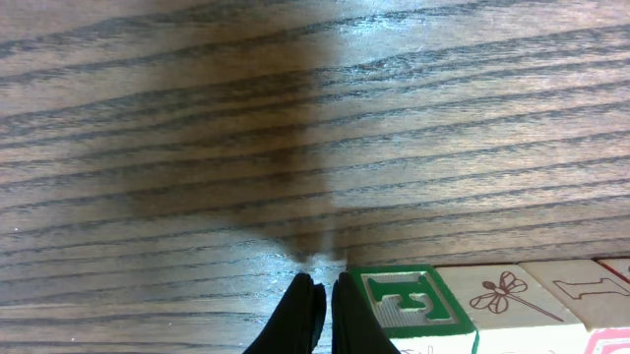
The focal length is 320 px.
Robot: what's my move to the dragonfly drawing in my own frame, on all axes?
In the end effector's own frame, reaching the dragonfly drawing takes a move of 5.3 cm to the right, 0.2 cm down and 0.3 cm back.
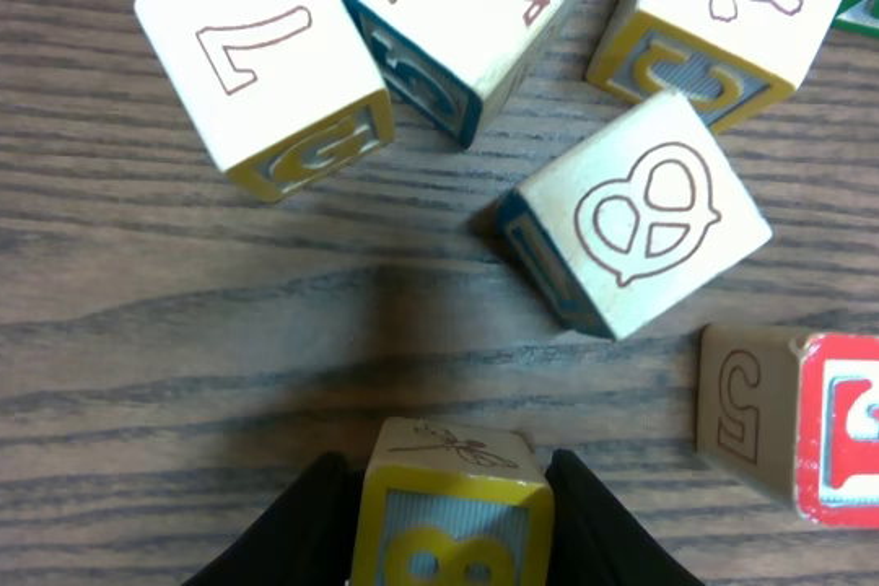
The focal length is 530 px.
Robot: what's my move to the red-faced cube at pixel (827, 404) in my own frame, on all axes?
In the end effector's own frame, reaching the red-faced cube at pixel (827, 404) takes a move of 6.3 cm to the right, 2.0 cm up and 0.4 cm back.
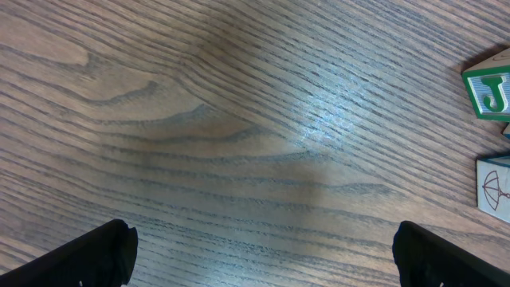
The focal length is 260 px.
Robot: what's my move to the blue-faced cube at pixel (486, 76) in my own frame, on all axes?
In the end effector's own frame, reaching the blue-faced cube at pixel (486, 76) takes a move of 11.4 cm to the right, 4.6 cm up and 5.8 cm forward.
